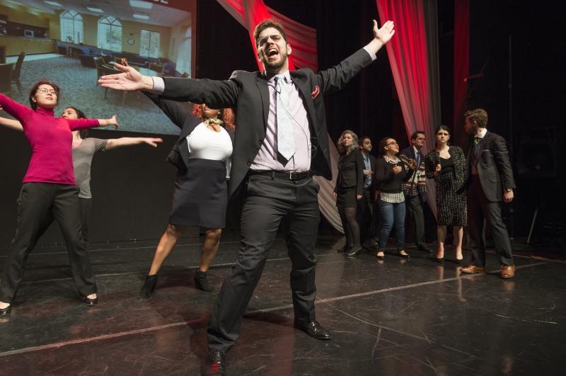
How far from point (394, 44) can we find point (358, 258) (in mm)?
2840

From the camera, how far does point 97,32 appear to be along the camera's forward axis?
5.26 metres

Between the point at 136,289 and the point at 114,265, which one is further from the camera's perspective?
the point at 114,265

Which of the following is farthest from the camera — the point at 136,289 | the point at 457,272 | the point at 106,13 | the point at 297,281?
the point at 106,13

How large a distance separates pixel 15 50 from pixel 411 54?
4881mm

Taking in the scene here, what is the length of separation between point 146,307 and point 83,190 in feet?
4.49

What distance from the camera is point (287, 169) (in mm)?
1961

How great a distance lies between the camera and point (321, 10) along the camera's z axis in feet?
23.4

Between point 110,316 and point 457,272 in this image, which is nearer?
point 110,316

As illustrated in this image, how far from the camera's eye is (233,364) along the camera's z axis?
1.84 metres

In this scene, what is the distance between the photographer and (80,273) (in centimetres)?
274

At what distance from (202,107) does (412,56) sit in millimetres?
3648

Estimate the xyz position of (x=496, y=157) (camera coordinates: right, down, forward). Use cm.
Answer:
(191, -27, 372)

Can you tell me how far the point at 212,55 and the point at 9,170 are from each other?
10.7 ft

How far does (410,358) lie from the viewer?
1952 millimetres

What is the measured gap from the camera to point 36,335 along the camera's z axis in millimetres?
2191

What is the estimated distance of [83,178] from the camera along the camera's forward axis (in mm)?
3488

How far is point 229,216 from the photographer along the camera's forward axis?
22.7 ft

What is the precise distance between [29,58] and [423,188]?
500 centimetres

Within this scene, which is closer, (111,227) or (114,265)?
(114,265)

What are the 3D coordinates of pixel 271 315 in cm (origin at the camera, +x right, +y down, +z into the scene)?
(-7, 79, 257)

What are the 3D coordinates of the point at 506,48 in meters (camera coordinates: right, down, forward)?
(3.39, -2.11, 6.29)

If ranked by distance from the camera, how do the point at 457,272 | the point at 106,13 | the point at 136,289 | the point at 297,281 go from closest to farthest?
the point at 297,281 < the point at 136,289 < the point at 457,272 < the point at 106,13
